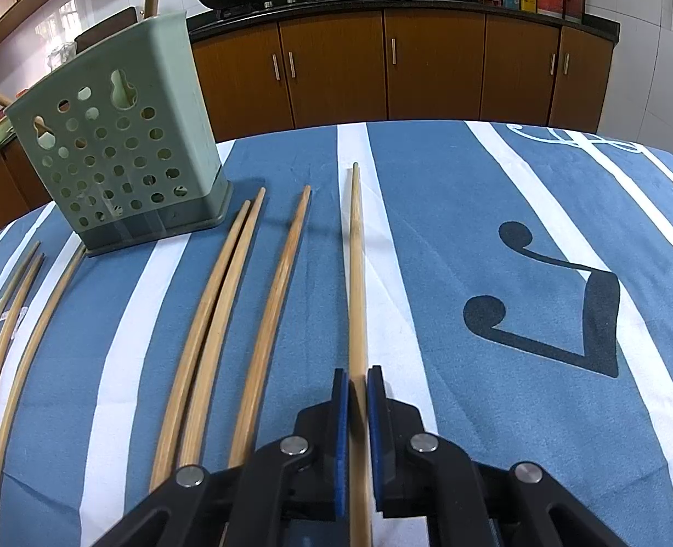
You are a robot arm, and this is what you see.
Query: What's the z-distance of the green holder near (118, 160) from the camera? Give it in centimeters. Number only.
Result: 16.9
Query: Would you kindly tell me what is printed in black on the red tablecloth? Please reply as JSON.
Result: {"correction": "The tablecloth is blue and white, not red.", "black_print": "a musical note"}
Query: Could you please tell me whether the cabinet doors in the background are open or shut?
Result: The cabinet doors in the background are shut.
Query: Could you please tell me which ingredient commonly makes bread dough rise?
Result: Yeast
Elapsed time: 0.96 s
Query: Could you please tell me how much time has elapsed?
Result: The elapsed time is 0.96 s.
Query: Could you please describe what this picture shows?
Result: A gripper is around a wooden chopstick above a blue and white striped cloth, with more chopsticks and a green perforated basket nearby and wooden kitchen cabinets behind.
